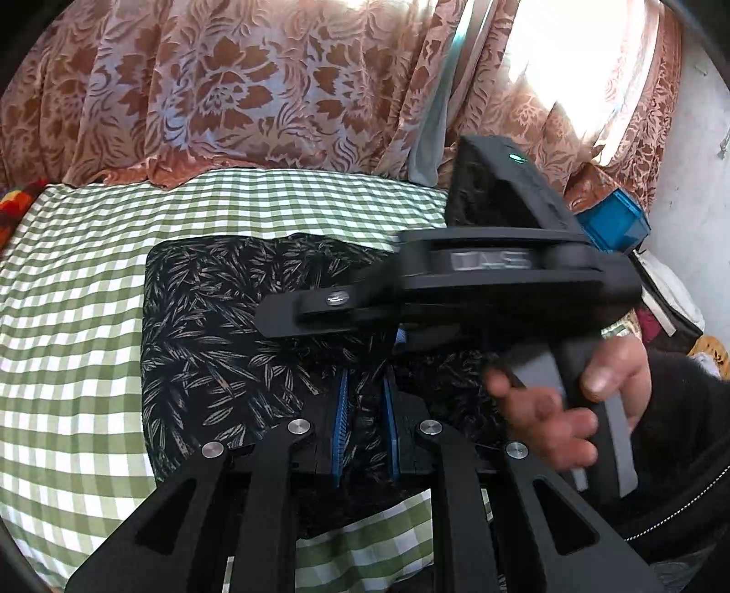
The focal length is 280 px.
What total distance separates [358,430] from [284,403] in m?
0.05

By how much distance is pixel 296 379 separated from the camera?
14.1 cm

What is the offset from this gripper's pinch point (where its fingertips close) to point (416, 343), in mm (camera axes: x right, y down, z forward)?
(28, -14, 23)

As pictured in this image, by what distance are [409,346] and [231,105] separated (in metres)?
0.49

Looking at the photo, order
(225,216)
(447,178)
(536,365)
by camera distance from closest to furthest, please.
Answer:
1. (536,365)
2. (225,216)
3. (447,178)

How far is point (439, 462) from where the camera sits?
61 millimetres

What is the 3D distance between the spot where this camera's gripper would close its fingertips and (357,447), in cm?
4.6

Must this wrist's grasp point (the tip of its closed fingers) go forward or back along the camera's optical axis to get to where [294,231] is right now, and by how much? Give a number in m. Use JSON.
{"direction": "forward", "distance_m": 0.194}

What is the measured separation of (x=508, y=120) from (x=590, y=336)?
24.85 inches

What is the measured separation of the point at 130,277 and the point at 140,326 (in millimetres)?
68

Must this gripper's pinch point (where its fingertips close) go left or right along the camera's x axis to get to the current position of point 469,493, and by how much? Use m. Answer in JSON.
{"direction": "right", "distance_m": 0.023}

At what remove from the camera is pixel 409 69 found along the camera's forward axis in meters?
0.37

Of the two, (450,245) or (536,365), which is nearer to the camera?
(450,245)

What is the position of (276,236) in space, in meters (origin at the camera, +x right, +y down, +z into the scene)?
(-0.103, -0.079, 0.309)

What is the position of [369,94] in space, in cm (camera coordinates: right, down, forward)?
(0.7, -39.2, 42.1)

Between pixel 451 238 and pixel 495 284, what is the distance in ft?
0.05

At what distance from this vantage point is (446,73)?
39.0 cm

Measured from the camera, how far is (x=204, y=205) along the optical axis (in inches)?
12.41

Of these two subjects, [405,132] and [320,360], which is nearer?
[320,360]

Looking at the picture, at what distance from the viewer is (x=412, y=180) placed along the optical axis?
582 millimetres

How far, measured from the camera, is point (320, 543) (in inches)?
4.61

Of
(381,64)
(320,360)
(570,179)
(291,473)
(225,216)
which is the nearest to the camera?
(291,473)

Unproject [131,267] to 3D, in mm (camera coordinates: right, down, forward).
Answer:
(-236, -38, 211)

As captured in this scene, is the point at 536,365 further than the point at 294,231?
No

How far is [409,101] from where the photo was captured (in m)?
0.40

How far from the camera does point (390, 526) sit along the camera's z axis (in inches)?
5.21

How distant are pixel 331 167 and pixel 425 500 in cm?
57.8
